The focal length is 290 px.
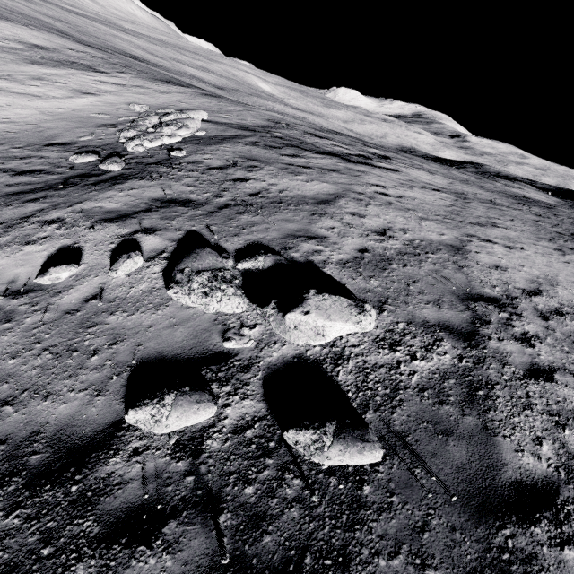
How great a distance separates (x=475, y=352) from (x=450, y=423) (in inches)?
61.5

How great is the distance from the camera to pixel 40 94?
1644cm

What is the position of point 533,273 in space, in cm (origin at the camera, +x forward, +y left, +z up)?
(816, -700, 37)

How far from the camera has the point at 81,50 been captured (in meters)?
25.8

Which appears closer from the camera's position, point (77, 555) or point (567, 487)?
point (77, 555)

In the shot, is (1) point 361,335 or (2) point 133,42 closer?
(1) point 361,335

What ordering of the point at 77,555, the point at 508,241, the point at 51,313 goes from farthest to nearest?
the point at 508,241, the point at 51,313, the point at 77,555

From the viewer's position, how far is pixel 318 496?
122 inches

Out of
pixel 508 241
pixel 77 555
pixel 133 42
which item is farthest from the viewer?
pixel 133 42

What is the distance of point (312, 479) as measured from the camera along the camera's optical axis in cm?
324

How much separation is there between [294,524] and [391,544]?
945 mm

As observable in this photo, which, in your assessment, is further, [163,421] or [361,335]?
[361,335]

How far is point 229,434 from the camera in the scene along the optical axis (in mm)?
3629

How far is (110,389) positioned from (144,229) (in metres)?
4.23

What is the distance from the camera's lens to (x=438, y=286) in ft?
20.9

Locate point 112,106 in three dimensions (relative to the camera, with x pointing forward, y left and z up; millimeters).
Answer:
(16656, 10124, 10488)

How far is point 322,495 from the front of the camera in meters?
3.11

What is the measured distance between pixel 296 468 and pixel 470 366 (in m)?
3.20

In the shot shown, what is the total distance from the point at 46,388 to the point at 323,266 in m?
5.17

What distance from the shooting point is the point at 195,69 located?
77.6 metres

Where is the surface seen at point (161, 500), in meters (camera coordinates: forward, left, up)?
(3.07, 1.34, -2.28)

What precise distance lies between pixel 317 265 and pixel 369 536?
15.1 feet

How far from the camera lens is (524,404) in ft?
13.4
